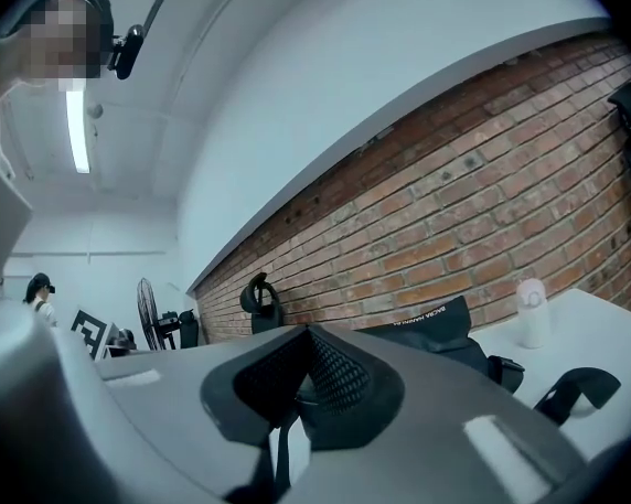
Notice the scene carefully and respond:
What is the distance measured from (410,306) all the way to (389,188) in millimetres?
381

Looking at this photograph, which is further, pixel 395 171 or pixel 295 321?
pixel 295 321

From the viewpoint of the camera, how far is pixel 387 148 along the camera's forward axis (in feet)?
1.59

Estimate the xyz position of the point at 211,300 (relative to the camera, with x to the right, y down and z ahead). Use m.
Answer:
(-1.138, 0.543, 1.610)

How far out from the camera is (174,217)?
90.56 inches

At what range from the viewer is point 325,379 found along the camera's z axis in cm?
8.5

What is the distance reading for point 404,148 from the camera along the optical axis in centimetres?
45.1

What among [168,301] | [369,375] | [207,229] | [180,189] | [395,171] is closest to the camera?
[369,375]

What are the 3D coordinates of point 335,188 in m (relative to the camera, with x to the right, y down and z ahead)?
(0.081, -0.250, 0.620)

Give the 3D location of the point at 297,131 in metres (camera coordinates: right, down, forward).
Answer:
(-0.068, -0.462, 0.549)

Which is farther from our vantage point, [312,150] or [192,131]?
[192,131]

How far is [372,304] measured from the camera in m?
0.55

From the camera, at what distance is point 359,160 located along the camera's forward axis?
1.814ft

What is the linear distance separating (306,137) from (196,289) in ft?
8.06

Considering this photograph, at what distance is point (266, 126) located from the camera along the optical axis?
0.67m

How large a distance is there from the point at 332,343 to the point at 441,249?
485mm

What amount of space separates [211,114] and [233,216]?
1514 mm

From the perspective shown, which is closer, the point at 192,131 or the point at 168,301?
the point at 192,131

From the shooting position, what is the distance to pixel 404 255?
1.582 feet

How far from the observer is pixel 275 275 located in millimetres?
873

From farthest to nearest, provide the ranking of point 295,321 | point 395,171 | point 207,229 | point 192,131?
point 192,131 → point 207,229 → point 295,321 → point 395,171

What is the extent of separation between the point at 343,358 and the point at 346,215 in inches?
22.35

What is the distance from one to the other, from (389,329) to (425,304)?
0.978 ft
